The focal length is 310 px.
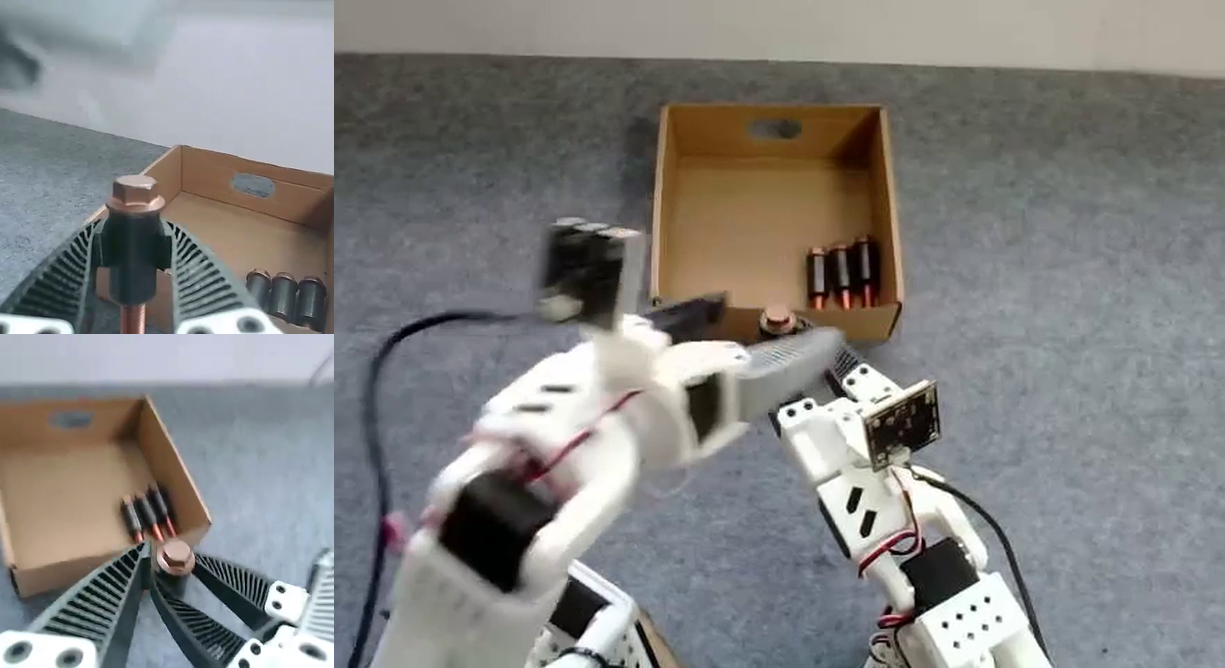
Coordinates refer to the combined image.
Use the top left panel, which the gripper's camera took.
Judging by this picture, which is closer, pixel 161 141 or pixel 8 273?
pixel 8 273

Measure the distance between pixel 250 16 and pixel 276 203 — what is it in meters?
0.236

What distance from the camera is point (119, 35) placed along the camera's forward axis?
49.3 centimetres

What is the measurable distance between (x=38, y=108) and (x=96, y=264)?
2.004 feet

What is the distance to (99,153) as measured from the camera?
0.518 m

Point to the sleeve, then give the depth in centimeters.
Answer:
[126, 267], 11.4 centimeters

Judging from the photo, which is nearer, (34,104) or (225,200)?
(225,200)

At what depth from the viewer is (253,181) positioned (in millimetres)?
429

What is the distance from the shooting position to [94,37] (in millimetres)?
517

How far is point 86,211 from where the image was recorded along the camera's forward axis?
0.373m

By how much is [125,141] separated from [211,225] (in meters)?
0.295

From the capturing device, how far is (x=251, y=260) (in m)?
0.282

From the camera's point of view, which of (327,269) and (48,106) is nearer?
(327,269)

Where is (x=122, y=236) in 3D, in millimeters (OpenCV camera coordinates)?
(-16, 25, 111)

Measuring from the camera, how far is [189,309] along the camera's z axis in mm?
81

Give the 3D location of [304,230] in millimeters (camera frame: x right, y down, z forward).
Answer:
(141, 64, 320)

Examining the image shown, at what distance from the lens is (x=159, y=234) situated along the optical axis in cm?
11.5
